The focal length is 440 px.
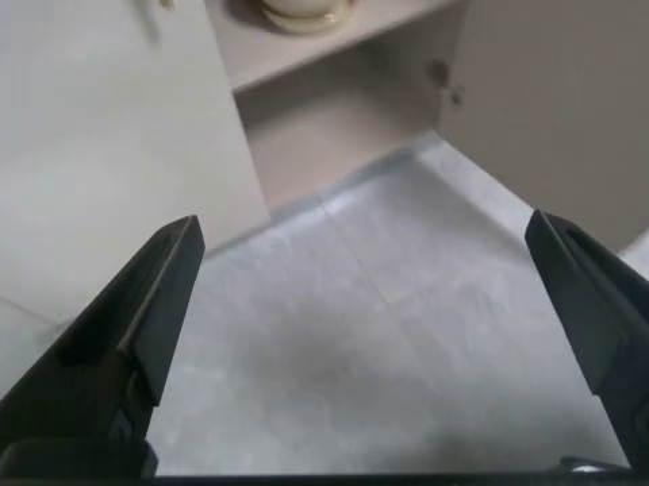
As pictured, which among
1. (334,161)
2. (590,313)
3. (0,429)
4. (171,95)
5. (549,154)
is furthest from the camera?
(334,161)

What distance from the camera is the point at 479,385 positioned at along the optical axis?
0.743m

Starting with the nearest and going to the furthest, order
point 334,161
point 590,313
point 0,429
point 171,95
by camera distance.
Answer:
point 0,429 → point 590,313 → point 171,95 → point 334,161

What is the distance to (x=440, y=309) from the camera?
814mm

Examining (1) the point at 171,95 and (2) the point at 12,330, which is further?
(2) the point at 12,330

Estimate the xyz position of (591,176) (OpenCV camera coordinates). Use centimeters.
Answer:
(39.0, -9.8, 63.0)

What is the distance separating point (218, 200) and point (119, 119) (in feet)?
0.797

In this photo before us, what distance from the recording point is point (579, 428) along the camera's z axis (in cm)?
70.3

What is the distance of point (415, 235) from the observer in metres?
0.898

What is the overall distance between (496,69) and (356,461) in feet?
2.137

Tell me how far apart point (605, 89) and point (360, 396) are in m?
0.578

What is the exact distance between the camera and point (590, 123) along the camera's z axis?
0.591 m

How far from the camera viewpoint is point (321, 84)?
35.84 inches

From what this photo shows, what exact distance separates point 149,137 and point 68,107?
105 mm

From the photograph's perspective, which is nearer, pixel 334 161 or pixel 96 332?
pixel 96 332

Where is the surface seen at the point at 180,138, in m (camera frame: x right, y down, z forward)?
(-0.196, -0.144, 0.610)

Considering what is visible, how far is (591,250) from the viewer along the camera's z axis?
10.6 centimetres

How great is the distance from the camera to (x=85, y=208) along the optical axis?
620 mm

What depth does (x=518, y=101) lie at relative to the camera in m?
0.668

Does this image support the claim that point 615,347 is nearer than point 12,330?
Yes

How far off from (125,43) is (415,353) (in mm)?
630

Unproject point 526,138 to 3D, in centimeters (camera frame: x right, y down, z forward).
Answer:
(32.1, -16.6, 69.1)

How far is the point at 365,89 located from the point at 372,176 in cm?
18.4
